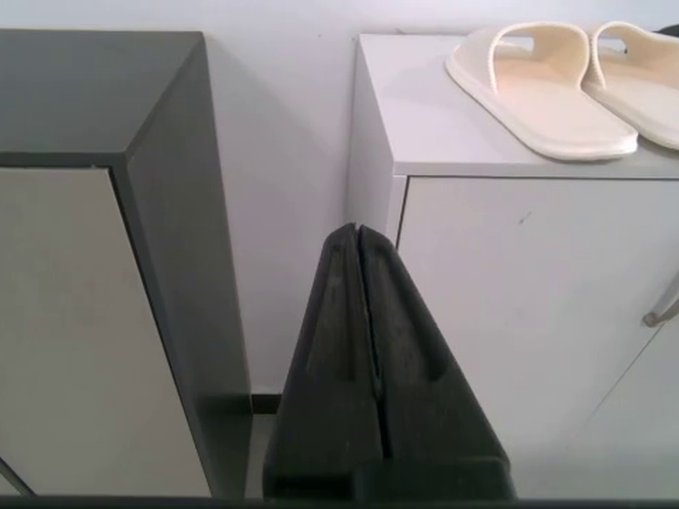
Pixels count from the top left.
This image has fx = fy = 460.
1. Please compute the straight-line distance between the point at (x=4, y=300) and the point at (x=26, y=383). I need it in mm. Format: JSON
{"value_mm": 126}
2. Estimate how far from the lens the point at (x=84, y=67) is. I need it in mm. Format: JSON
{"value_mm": 433}
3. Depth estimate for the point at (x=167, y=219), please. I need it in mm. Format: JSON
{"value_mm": 430}
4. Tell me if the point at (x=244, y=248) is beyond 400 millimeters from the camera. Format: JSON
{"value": true}
